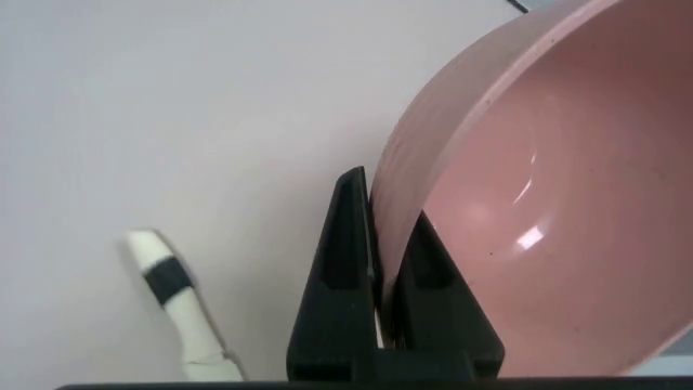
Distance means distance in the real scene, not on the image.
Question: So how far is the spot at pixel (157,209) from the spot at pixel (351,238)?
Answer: About 0.197 metres

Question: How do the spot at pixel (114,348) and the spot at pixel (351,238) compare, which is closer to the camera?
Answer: The spot at pixel (351,238)

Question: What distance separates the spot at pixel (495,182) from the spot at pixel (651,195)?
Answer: About 0.055 metres

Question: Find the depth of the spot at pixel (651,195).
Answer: About 0.132 metres

